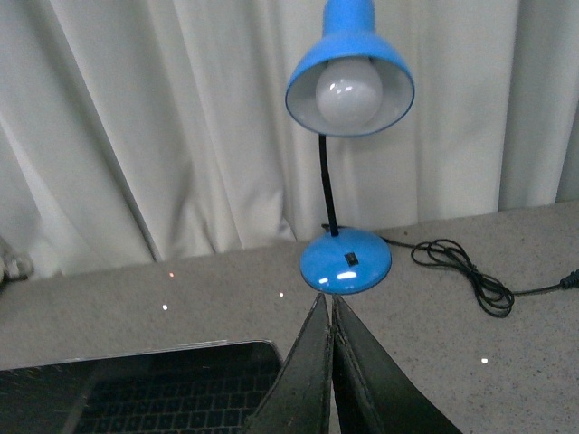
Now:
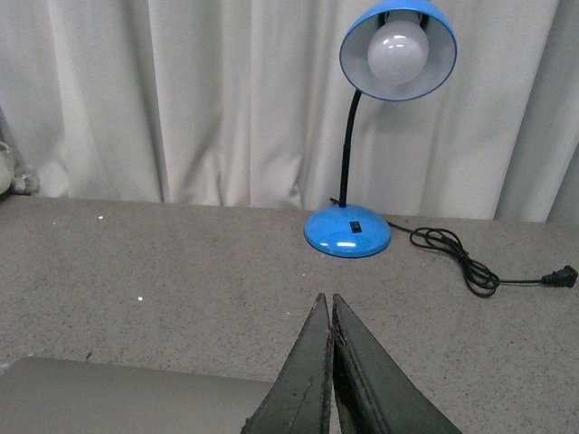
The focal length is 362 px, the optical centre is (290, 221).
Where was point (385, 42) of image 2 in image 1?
[332, 86]
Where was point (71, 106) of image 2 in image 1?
[37, 191]
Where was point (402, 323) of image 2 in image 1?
[416, 367]
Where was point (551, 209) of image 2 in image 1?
[558, 186]
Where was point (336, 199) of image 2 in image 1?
[328, 225]
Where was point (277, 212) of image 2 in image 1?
[270, 249]
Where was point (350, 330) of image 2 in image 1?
on the gripper
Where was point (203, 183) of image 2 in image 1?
[189, 235]
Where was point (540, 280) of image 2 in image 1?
[559, 285]
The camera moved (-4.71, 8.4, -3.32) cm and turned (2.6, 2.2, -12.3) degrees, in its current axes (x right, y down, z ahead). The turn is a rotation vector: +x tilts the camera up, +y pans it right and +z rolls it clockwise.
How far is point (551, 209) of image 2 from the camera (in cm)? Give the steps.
In image 1: (558, 186)
Lens distortion: small
Corrected for the turn = (558, 186) rotated by (-2.6, -2.2, 12.3) degrees = (537, 258)
Disparity in y = 258 - 209 = 49 px
Pixels from centre = 258 - 221 = 37 px
Depth = (focal length · move down - pixels from centre · move ahead) / disparity = (362 · 8.4 - 37 · (-3.32)) / 49 = (3040.8 - (-122.84)) / 49 = 3163.64 / 49 = 64.6 cm
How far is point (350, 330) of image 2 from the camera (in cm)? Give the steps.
In image 1: it moves with the camera, so can't triangulate
Depth by eye ≈ 8.3 cm
